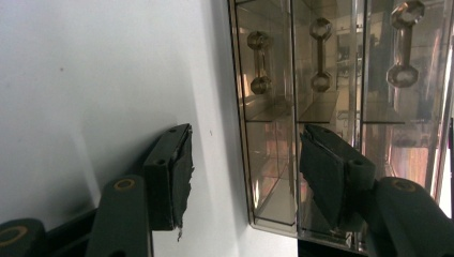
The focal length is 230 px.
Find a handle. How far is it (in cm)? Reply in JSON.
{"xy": [320, 26], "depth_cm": 11.1}
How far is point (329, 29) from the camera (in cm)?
11.2
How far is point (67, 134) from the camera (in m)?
0.065
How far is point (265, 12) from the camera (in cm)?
12.9
